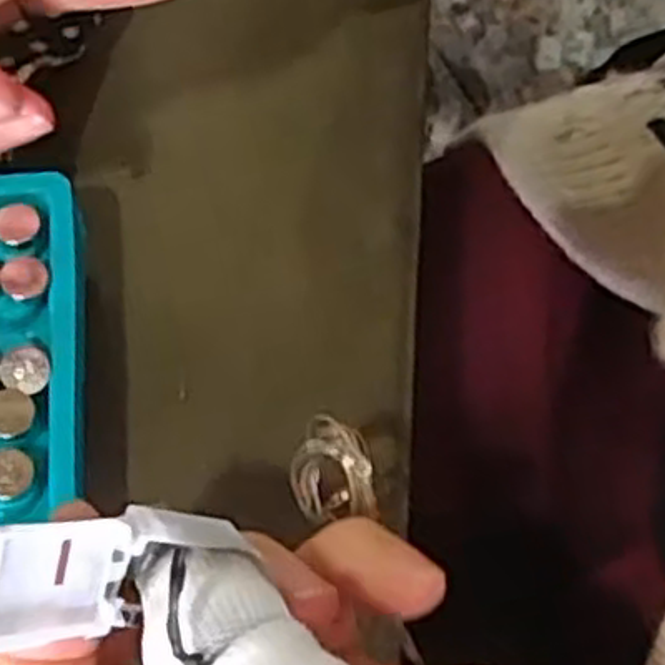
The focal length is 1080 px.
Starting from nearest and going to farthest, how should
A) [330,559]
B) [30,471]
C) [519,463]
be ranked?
[330,559] < [30,471] < [519,463]

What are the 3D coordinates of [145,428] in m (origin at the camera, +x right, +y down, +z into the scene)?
(-0.046, 0.024, 0.263)

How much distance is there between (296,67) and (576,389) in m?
0.131

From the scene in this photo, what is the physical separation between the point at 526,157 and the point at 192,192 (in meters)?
0.140

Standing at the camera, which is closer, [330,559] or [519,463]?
[330,559]

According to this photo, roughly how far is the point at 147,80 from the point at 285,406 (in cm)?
10.6

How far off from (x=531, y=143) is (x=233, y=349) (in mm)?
163

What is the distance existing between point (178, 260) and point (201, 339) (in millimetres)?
23

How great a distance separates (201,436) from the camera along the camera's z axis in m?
0.265

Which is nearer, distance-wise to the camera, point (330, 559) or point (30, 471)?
point (330, 559)

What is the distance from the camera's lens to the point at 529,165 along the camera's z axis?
0.382 meters

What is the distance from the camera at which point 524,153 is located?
1.277ft

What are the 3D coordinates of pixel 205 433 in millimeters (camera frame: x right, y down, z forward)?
(-32, 25, 265)

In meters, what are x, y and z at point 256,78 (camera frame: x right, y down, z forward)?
(-0.023, -0.073, 0.316)

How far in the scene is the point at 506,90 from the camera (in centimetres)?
98.0

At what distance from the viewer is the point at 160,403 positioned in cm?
26.8

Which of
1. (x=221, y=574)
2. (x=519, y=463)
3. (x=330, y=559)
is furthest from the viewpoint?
(x=519, y=463)

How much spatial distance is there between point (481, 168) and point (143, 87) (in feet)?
0.467

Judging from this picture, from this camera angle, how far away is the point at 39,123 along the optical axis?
23.9 cm

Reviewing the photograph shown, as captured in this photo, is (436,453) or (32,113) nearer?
(32,113)

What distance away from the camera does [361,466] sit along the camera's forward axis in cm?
22.0

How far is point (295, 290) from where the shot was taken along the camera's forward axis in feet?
0.944

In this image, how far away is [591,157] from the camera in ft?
1.261
